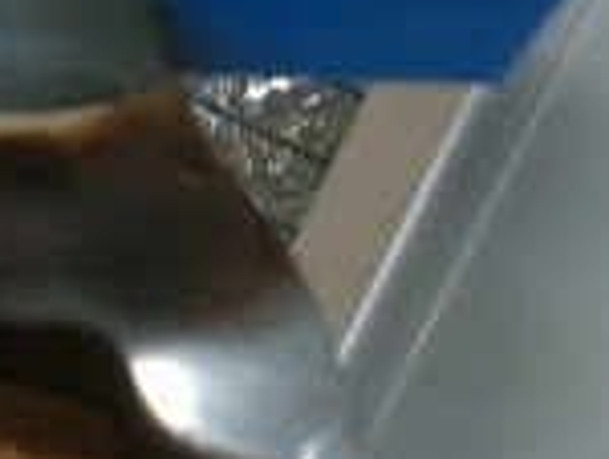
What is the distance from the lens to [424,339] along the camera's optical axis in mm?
188

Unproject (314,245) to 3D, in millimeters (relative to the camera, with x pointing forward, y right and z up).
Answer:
(195, 2, -3)

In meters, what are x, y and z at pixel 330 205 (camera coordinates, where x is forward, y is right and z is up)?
(0.195, 0.004, 0.004)

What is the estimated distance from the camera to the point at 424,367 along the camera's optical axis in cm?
18.9

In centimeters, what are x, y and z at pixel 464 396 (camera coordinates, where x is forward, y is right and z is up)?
(19.2, 2.5, -2.6)

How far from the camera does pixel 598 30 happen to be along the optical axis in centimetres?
18.2

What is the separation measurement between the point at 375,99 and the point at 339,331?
0.036 m

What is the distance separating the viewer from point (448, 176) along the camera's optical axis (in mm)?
184

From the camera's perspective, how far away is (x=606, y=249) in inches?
7.52

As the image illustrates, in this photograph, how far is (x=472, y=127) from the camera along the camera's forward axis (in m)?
0.183

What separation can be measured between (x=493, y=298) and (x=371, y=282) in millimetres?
19

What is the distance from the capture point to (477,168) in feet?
0.604

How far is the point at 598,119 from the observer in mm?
185

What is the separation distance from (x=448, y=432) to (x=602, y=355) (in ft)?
0.091

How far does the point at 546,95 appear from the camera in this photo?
0.599 ft

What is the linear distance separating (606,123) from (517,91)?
1.5 centimetres
